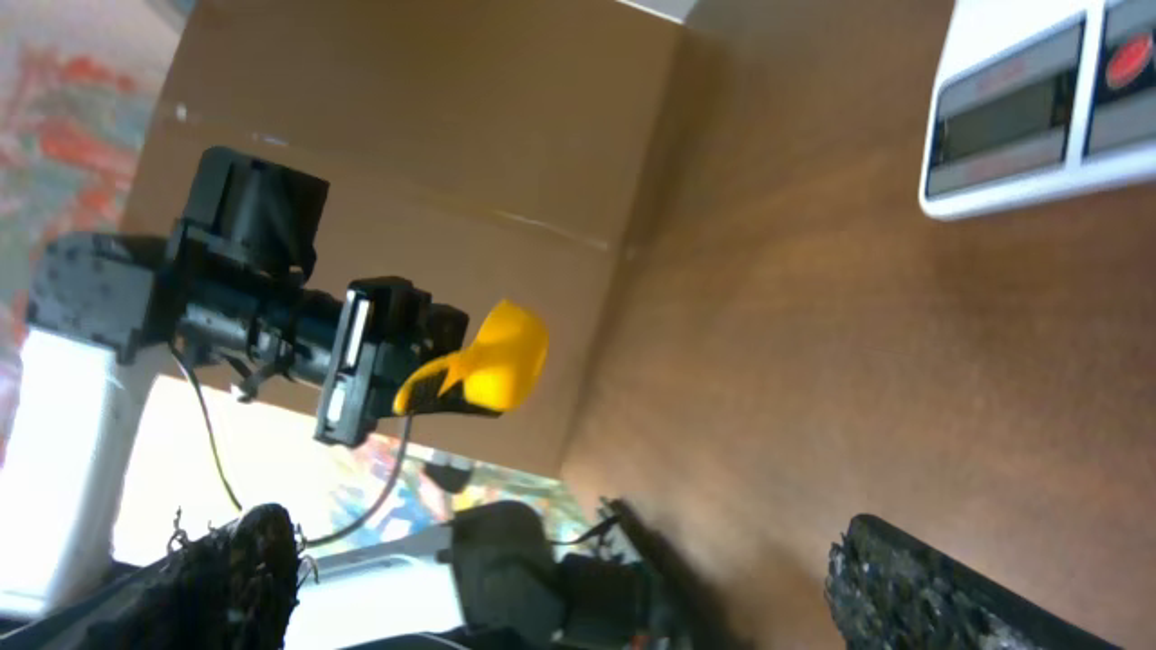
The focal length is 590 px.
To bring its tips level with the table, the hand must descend 17.6cm.
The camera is 19.8cm above the table.
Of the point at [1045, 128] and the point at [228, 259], the point at [228, 259] is higher.
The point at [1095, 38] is 1.8cm above the table.
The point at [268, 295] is 32.5cm above the table.
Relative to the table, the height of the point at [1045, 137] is 1.5cm.
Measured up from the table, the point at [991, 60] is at 2.0cm.
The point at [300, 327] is 29.9cm above the table.
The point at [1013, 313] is 0.0cm above the table.
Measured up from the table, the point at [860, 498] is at 0.0cm.
